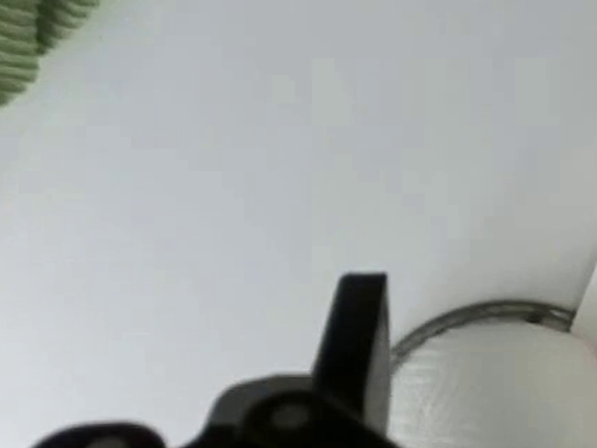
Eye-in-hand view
In this picture, how far from the camera is point <281, 37>, in millimeters? Roughly is fine.
363
How far does the camera sit from point <24, 359>, in millimeters? Roughly is fine.
434
distance camera point <542, 110>
Give it in millimeters. Roughly is fine.
375
Give me the depth of point <76, 62>. Give it in millimeters. Roughly is fine.
370
